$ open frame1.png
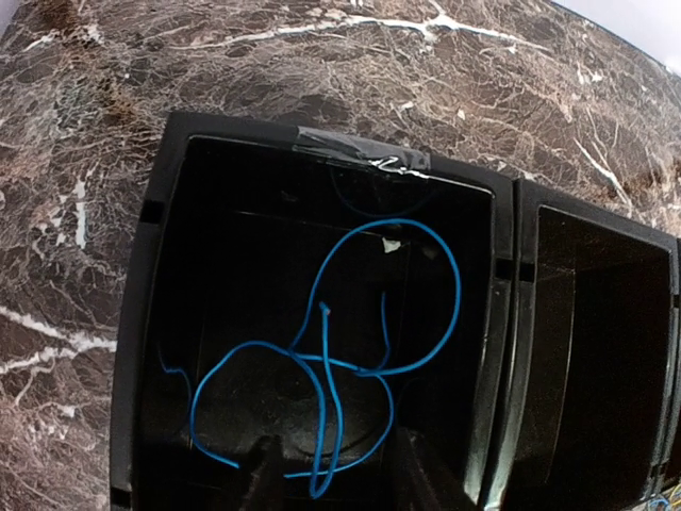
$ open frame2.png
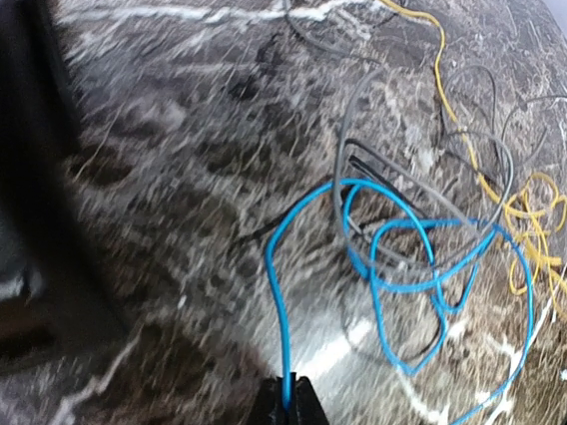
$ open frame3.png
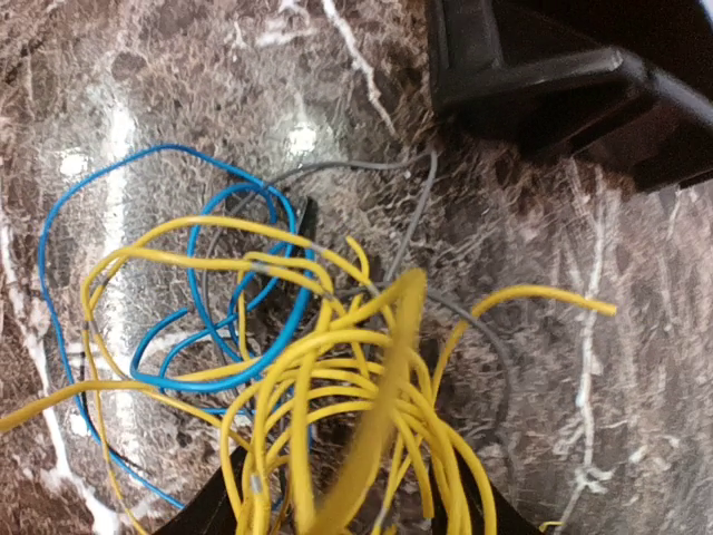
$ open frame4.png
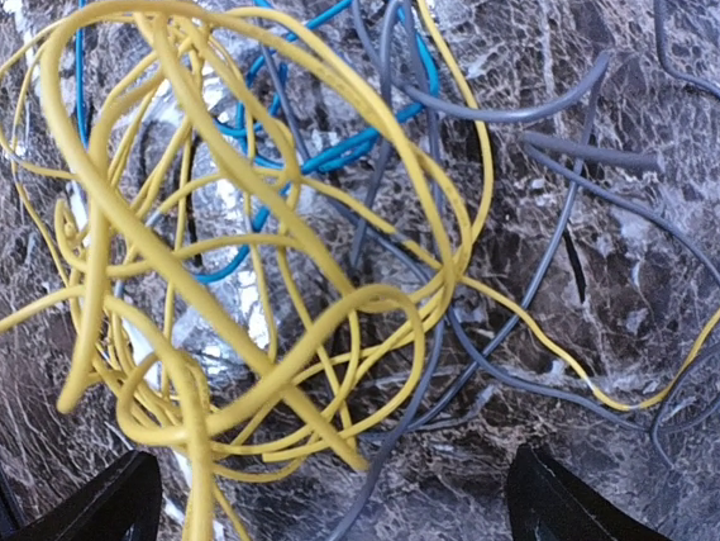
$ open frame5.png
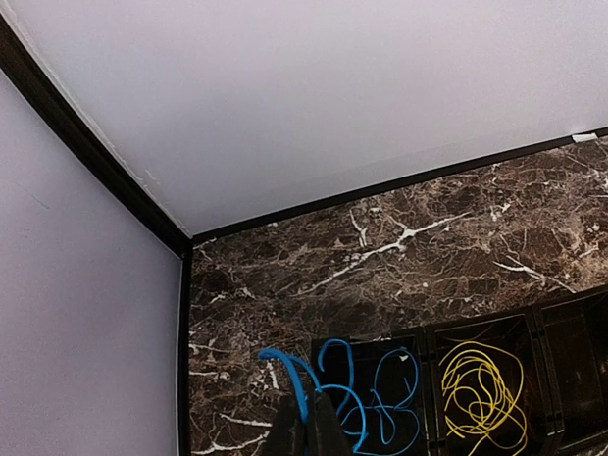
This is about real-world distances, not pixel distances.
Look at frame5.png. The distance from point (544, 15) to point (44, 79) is 671 mm.
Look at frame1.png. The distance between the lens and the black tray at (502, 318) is 110 mm.
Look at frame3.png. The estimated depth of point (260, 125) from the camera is 138 mm.
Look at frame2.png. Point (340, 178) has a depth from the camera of 127 mm.
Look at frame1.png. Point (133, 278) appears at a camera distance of 95 mm.
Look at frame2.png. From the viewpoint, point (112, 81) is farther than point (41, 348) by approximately 21 mm.
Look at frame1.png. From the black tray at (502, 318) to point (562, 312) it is 129 mm.
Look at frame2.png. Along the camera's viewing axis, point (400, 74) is 151 mm out.
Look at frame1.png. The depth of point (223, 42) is 195 mm.
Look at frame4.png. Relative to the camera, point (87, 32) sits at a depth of 104 mm.
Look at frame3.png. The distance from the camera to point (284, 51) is 145 mm.
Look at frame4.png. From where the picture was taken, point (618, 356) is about 92 mm away.
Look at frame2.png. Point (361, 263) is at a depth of 124 mm.
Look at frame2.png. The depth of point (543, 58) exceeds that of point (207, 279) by 144 mm.
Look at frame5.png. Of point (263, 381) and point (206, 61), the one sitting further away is point (263, 381).
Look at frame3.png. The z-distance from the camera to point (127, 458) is 113 mm.
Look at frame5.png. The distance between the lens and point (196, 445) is 377 mm.
